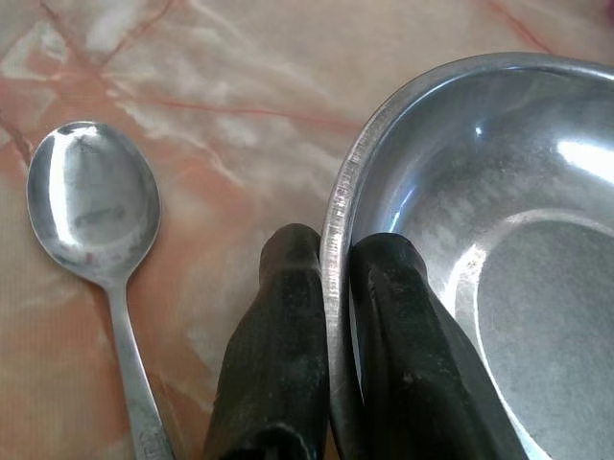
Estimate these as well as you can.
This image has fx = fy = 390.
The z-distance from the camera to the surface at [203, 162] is 15 cm.
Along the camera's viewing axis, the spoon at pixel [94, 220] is 12 cm out.
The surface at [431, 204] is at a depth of 14 cm.
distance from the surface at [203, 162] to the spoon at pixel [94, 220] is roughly 5 cm
